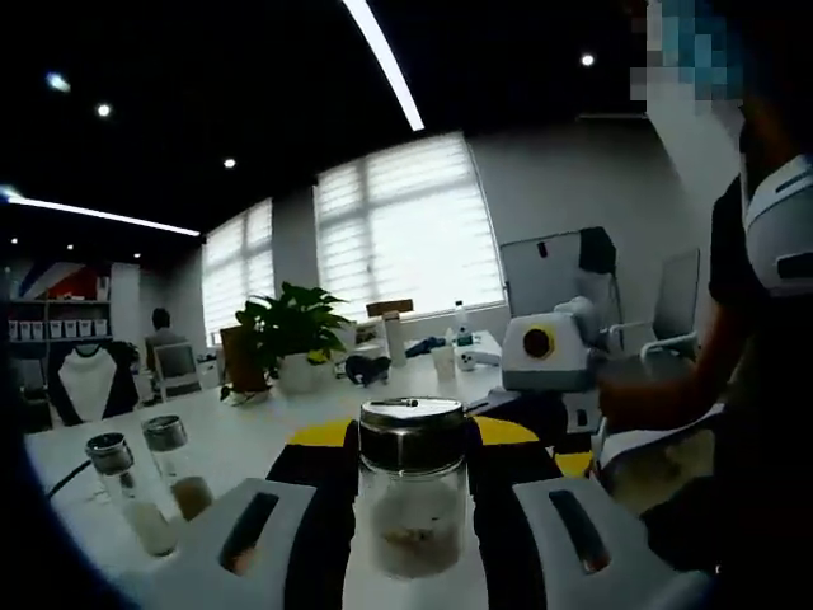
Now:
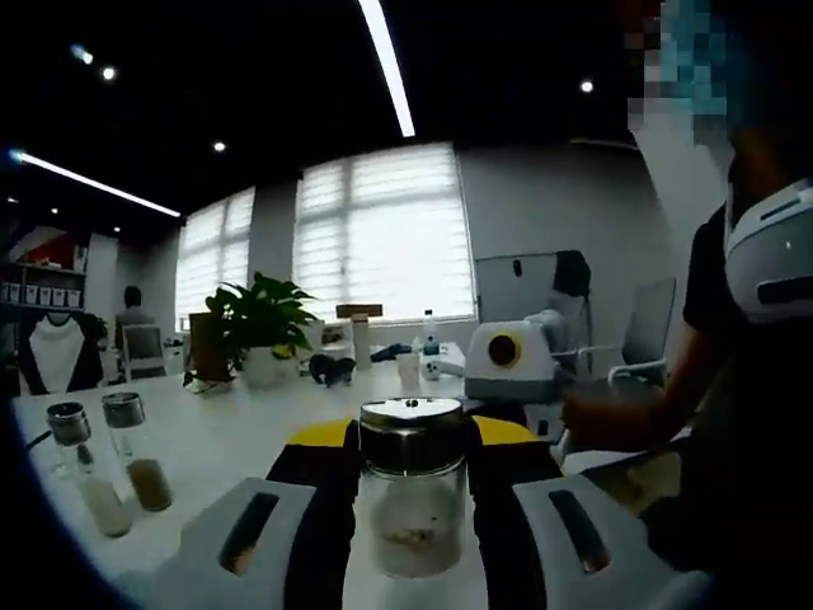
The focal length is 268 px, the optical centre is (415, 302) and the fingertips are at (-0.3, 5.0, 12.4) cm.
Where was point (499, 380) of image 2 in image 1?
[535, 371]
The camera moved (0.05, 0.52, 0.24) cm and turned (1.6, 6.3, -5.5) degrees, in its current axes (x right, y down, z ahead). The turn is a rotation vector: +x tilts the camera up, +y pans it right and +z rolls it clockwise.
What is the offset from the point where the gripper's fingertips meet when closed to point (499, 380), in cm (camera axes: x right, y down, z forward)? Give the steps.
In image 1: (535, 371)
Lens distortion: small
Without the rotation = (535, 371) rotated by (-1.6, -6.3, 5.5) degrees = (495, 386)
Parallax in y = 386 - 380 = 6 px, too small to triangulate
Estimated depth: about 18.6 cm
Right of the camera: about 6.3 cm
Down from the camera: about 5.8 cm
Offset = (right, down, depth) - fingertips = (6.3, 5.8, 18.6) - (-0.3, 5.0, 12.4) = (6.6, 0.8, 6.2) cm
Between the fingers? no
